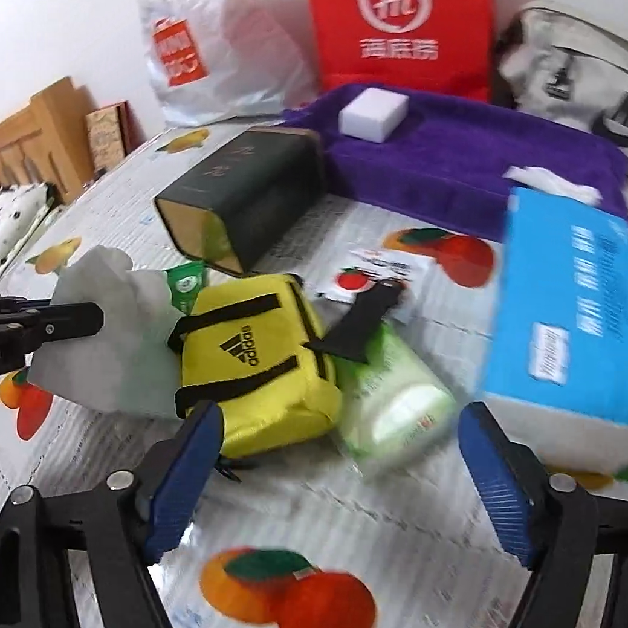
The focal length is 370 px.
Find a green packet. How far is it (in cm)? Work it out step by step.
Location: (395, 410)
Endpoints: (337, 436), (427, 368)
Apparent size = √((427 − 337)² + (436 − 368)²) = 113 px
True size ≈ 5.2 cm
Depth = focal length × true size ÷ apparent size = 370 × 5.2 ÷ 113 = 17.0 cm
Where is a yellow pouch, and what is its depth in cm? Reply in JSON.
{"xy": [244, 334], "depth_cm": 18.4}
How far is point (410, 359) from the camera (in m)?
0.175
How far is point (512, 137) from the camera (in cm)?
36.1
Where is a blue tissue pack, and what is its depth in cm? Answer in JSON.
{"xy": [570, 378], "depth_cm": 12.6}
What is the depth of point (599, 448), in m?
0.128
